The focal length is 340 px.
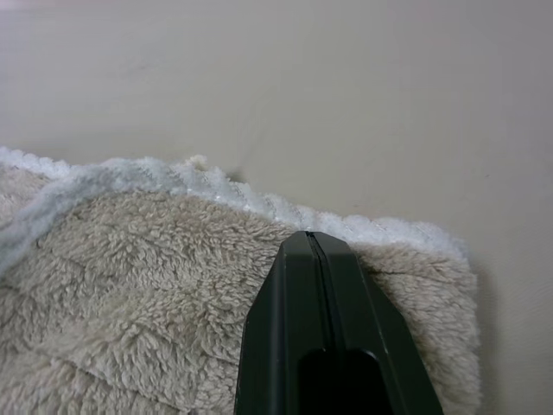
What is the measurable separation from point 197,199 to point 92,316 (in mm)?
43

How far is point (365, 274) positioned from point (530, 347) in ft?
0.157

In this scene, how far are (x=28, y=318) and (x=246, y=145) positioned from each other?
95 millimetres

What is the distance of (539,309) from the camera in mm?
85

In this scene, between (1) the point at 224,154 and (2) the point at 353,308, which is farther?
(1) the point at 224,154

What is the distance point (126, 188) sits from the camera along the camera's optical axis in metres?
0.107

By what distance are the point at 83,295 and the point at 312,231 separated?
0.063 m

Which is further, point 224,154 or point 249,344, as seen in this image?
point 224,154

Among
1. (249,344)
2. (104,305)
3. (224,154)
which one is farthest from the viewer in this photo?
(224,154)

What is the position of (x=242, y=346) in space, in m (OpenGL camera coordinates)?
(-0.006, -0.026, -0.064)

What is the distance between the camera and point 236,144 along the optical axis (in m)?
0.145

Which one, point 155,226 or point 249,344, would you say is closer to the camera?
point 249,344

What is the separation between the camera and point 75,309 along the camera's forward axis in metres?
0.086

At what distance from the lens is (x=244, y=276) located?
0.292 ft

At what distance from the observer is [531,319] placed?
0.275 feet

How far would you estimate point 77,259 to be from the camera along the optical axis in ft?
0.303

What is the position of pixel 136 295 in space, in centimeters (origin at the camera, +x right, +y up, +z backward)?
(-3.5, -2.3, -8.7)

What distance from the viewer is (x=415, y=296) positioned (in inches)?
3.17

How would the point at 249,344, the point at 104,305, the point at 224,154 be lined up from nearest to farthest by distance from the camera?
the point at 249,344
the point at 104,305
the point at 224,154

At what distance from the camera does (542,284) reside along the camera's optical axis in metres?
0.089

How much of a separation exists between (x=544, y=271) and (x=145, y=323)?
104mm

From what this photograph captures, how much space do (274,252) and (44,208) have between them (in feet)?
0.231

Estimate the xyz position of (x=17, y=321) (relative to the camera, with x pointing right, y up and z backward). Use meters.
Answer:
(-0.065, -0.029, -0.085)
